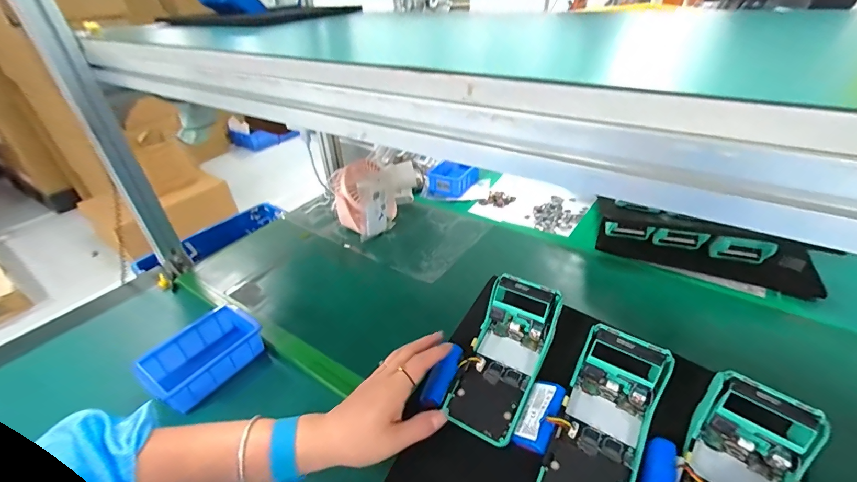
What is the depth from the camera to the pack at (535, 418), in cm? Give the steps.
Edges: (554, 383), (526, 449)
Physical size across the line of sight ≈ 7.1 cm
Size in pixels = √((554 - 526)² + (449 - 383)²) = 72 px
Focal length ≈ 380 px
Distance from the camera = focal length · physical size / size in pixels = 380 · 7.1 / 72 = 37.5 cm
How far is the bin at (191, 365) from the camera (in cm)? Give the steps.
Edges: (150, 394), (250, 315)
Physical size across the line of sight ≈ 18.3 cm
Size in pixels = √((250 - 150)² + (394 - 315)²) = 127 px
Distance from the camera = focal length · physical size / size in pixels = 380 · 18.3 / 127 = 54.8 cm
